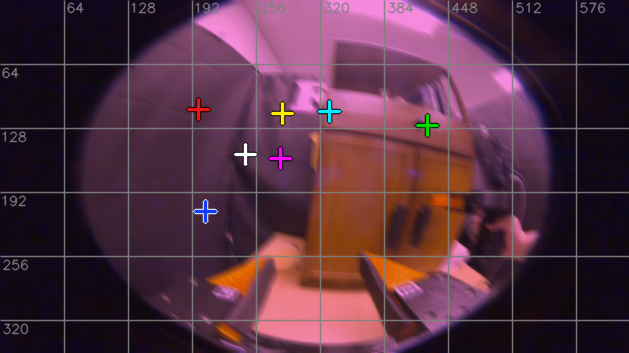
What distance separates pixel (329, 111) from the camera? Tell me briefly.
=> I'd say 452 mm.
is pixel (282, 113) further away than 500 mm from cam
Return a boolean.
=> true
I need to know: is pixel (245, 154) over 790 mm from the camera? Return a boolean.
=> true
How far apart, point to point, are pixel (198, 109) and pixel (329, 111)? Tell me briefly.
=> Roughly 762 mm.
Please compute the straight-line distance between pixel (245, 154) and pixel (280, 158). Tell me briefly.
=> It comes to 287 mm.
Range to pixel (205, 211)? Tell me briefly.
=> That's 791 mm.
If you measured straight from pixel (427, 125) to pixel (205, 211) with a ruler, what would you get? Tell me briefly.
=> Roughly 1219 mm.
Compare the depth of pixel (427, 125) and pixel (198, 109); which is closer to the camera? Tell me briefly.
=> Pixel (427, 125) is closest.
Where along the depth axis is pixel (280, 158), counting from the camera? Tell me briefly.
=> Depth: 1070 mm.
